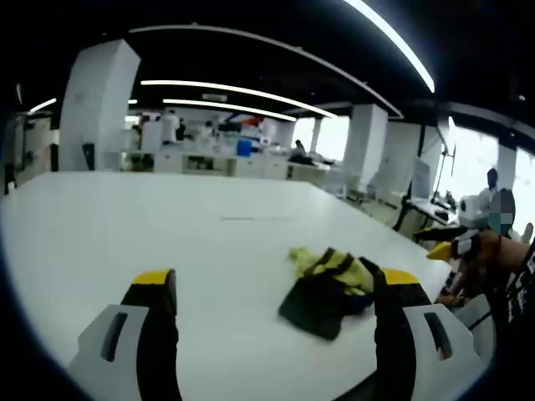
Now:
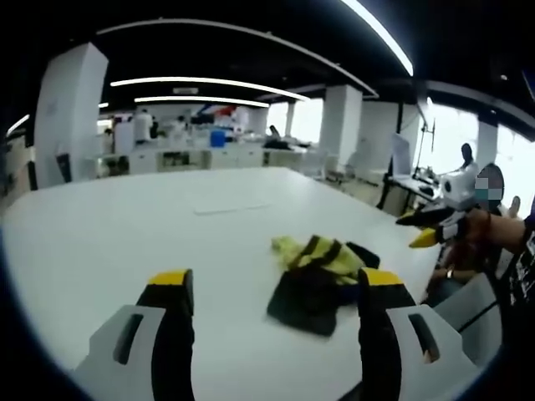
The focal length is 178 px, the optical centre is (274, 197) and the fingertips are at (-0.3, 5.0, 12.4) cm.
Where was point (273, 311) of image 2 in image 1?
[284, 313]
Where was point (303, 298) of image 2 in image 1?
[313, 304]
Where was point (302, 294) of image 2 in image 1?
[313, 300]
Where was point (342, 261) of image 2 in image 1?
[353, 273]
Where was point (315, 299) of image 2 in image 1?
[324, 305]
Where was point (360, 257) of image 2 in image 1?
[370, 271]
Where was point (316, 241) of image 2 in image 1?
[331, 253]
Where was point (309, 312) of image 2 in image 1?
[318, 318]
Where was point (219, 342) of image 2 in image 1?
[228, 337]
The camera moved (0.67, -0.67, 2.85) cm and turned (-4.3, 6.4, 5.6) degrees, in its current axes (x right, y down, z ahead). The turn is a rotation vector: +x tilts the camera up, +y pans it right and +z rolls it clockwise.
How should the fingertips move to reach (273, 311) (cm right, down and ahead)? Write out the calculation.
In image 1: (284, 313)
Lens distortion: noticeable, but triangulation still works here
Without the rotation = (284, 313) rotated by (4.3, -6.4, -5.6) degrees = (274, 294)
Parallax in y = 294 - 311 = -17 px
Pixels from centre = 294 - 197 = 97 px
Depth = (focal length * move down - pixels from centre * move ahead) / parallax = (178 * (-0.67) - 97 * 2.85) / (-17) = (-119.26 - 276.45) / (-17) = -395.71 / (-17) = 23.3 cm
Right of the camera: about -0.1 cm
Down from the camera: about 17.6 cm
Offset = (right, down, depth) - fingertips = (-0.1, 17.6, 23.3) - (-0.3, 5.0, 12.4) = (0.2, 12.6, 10.9) cm
Between the fingers? no
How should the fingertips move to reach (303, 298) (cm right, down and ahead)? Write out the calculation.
In image 1: (313, 304)
Lens distortion: too large to triangulate
Depth: about 24.8 cm
Right of the camera: about 4.5 cm
Down from the camera: about 16.2 cm
Offset = (right, down, depth) - fingertips = (4.5, 16.2, 24.8) - (-0.3, 5.0, 12.4) = (4.8, 11.2, 12.4) cm
Between the fingers? no
